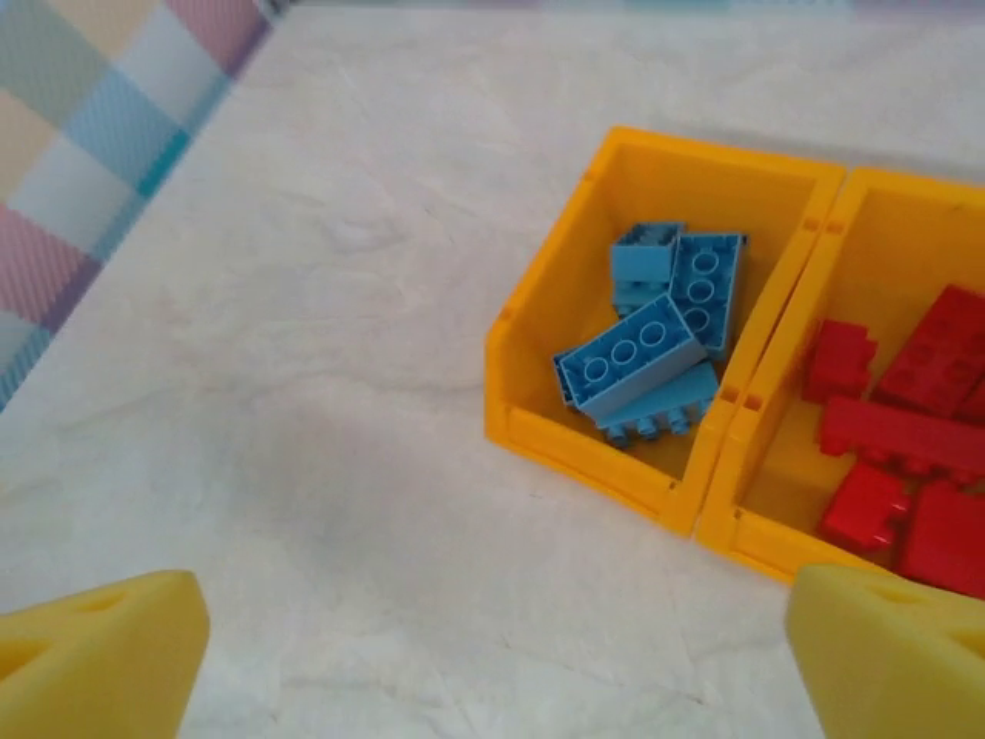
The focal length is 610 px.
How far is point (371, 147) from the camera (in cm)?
52.0
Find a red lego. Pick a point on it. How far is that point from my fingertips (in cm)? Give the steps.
Where the fingertips would meet: at (494, 599), depth: about 9.3 cm
Red lego: at (842, 350), depth: about 28.2 cm
Forward = object depth - fingertip depth = 28.2 - 9.3 = 18.9 cm
Right of the fingertips: about 16.6 cm
Down from the fingertips: about -4.5 cm
Straight-line distance = sqrt(forward^2 + right^2 + down^2) = sqrt(18.9^2 + 16.6^2 + (-4.5)^2) = 25.6 cm
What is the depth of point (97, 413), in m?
0.511
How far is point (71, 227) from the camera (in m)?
0.618
